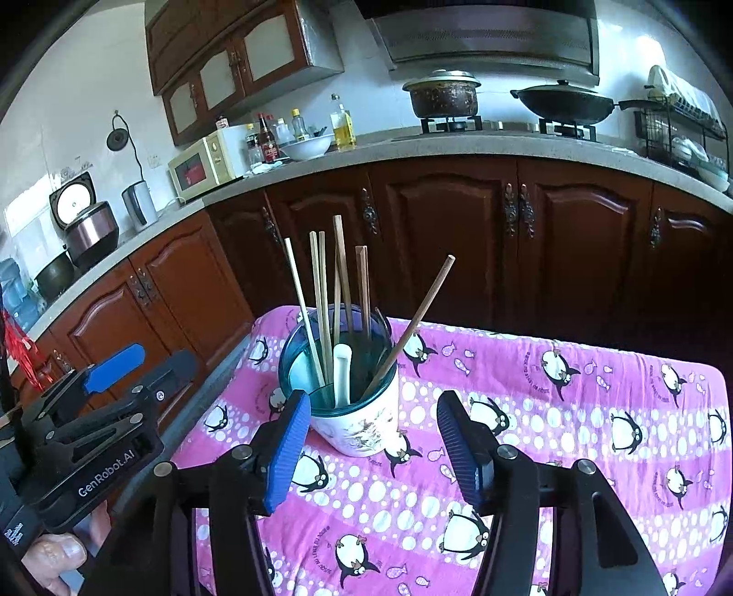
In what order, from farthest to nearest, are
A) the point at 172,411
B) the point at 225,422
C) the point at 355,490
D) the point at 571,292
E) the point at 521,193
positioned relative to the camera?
the point at 172,411 > the point at 571,292 > the point at 521,193 > the point at 225,422 > the point at 355,490

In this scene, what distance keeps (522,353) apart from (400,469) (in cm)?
20.0

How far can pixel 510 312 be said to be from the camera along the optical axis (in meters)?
0.794

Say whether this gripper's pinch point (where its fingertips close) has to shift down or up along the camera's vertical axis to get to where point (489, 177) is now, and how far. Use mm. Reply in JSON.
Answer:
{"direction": "up", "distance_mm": 398}

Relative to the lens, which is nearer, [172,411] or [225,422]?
[225,422]

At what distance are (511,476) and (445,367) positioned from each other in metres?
0.298

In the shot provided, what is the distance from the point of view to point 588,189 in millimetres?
468

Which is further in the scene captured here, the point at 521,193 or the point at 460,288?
the point at 460,288

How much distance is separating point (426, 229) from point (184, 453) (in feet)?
2.488

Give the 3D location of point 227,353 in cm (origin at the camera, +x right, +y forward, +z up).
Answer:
(-69.4, 126.0, -13.6)

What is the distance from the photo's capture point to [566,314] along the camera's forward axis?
0.702 metres

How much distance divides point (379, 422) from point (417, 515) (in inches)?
4.27

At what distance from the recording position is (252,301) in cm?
130.6

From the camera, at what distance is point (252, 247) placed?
1054 mm

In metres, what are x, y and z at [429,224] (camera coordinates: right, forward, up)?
(0.163, 0.730, 0.277)

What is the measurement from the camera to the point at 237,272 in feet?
3.938

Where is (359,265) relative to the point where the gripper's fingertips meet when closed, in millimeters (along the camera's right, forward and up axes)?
(-11, 140, 95)

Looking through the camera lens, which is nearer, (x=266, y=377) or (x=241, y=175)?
(x=266, y=377)

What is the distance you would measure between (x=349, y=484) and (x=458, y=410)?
23.9 cm

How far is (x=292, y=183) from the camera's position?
2.621 ft

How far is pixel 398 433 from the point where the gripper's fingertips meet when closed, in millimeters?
216

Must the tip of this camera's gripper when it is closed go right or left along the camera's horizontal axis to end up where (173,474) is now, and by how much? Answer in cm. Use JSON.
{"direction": "left", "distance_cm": 6.2}

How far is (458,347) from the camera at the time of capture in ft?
1.145

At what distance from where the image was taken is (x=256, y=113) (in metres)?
1.160

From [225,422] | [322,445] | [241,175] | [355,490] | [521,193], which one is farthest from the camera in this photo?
[241,175]

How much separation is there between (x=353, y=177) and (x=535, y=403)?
708 millimetres

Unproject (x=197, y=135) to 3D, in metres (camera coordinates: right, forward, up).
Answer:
(-1.006, 1.138, 1.108)
